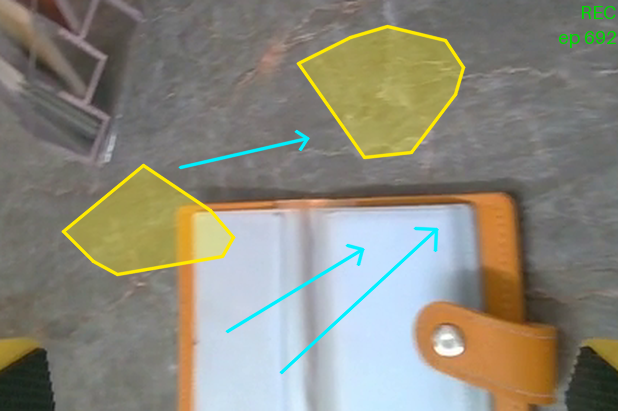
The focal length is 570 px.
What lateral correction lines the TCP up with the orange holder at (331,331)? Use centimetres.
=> right: 0.9
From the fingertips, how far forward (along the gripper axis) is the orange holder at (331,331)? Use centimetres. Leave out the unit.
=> 9.4
